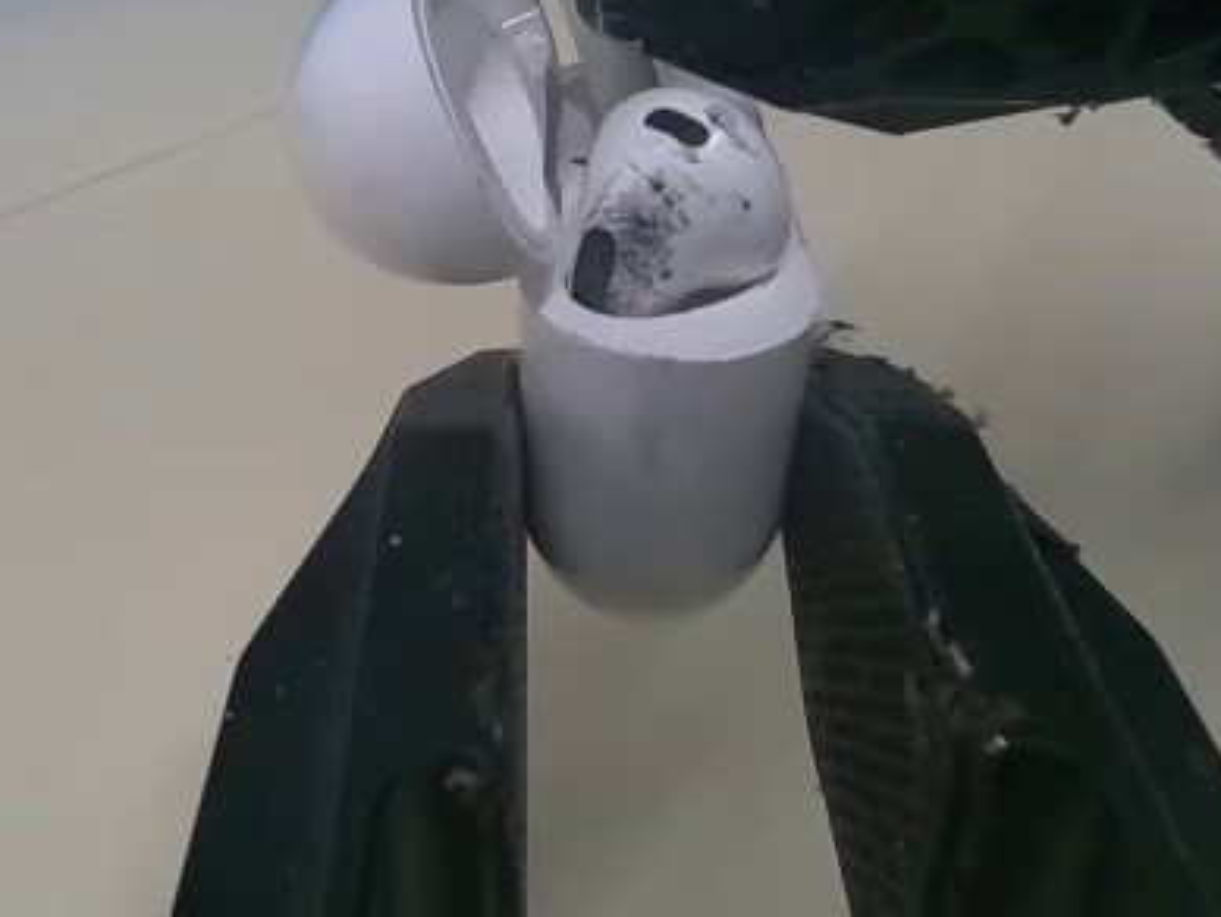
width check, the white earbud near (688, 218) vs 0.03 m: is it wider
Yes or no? No.
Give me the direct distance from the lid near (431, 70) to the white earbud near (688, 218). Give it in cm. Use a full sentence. The actual distance between the lid near (431, 70) and the white earbud near (688, 218) is close to 1.9 cm.
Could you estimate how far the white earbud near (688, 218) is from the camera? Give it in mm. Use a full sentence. The white earbud near (688, 218) sits 76 mm from the camera.
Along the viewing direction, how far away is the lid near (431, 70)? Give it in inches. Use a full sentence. Seen from the camera, the lid near (431, 70) lies at a depth of 3.1 in.
